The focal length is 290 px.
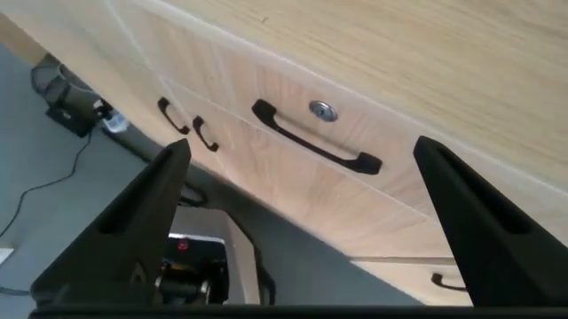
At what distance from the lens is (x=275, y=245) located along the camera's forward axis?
1.03m

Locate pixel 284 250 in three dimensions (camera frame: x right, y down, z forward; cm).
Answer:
(0.4, 32.5, 102.9)

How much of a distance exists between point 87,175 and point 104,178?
6.4 centimetres

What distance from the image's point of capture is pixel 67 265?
0.06 m

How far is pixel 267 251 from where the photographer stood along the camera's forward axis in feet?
3.38

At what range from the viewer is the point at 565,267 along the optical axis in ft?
0.22

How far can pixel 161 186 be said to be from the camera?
91 mm

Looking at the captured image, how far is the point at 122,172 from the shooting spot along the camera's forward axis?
1092 mm

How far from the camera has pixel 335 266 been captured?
1030 mm

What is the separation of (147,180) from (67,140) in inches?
50.82

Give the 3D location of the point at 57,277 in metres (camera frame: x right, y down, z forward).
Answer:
(-0.049, 0.026, 0.062)

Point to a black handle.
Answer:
(308, 144)

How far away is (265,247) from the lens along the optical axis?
1.03m
